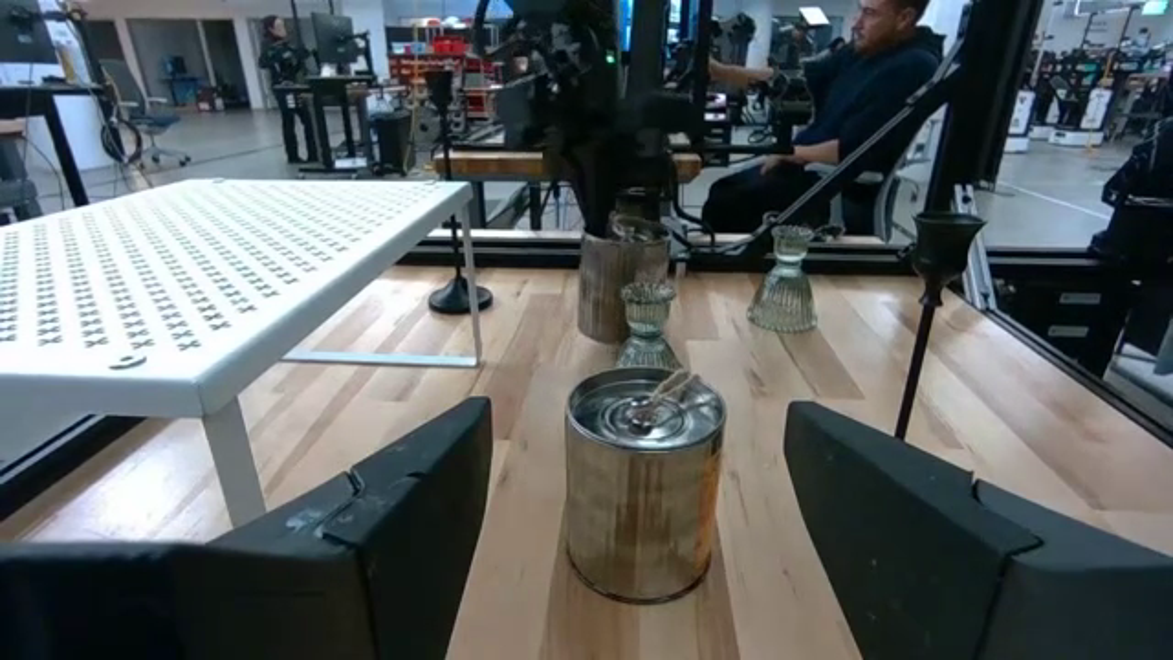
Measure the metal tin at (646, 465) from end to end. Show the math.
Actual span ≈ 11.2 cm
Edge pixels: (646, 369), (646, 602)
Span in pixels = 602 − 369 = 233 px
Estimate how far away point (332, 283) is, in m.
0.251
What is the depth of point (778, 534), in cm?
31.7
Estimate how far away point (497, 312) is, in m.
0.583
